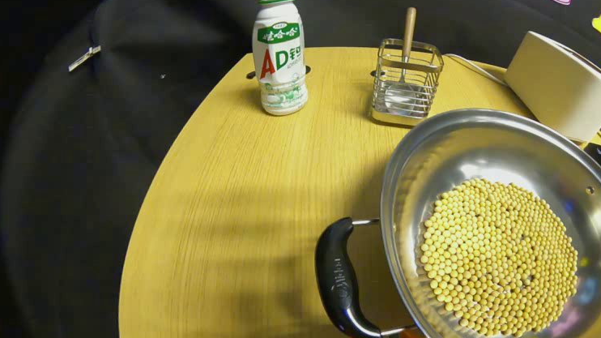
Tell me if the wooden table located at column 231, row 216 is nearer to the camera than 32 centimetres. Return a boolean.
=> True
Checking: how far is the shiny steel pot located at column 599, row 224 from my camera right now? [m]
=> 0.131
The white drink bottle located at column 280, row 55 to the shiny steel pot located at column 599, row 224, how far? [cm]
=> 42.1
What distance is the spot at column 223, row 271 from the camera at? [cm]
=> 20.7
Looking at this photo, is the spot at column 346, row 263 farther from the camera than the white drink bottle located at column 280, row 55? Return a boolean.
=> False
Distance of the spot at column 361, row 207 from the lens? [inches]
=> 9.4
